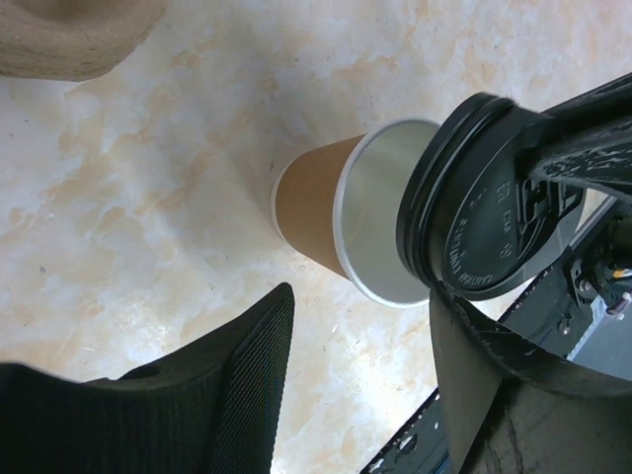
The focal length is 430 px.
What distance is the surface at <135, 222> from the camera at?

About 0.222 metres.

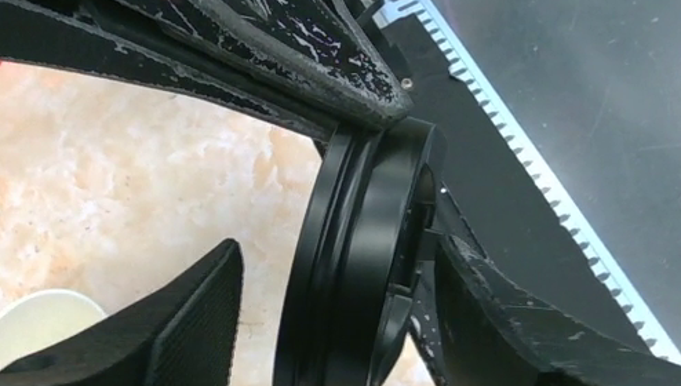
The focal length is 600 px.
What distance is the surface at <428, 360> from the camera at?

About 0.366 metres.

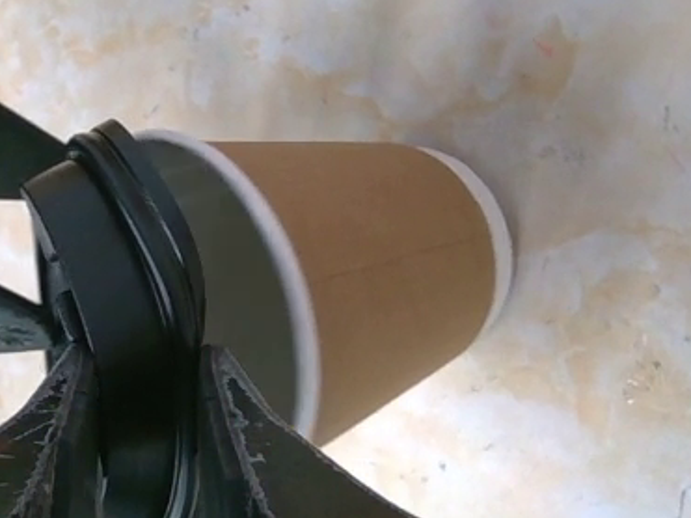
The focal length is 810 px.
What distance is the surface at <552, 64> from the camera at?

About 0.218 metres.

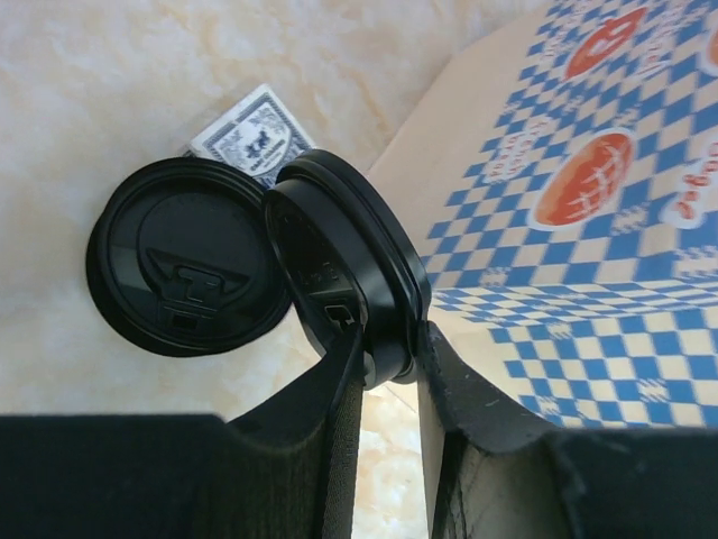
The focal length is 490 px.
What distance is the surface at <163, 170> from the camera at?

About 0.223 metres.

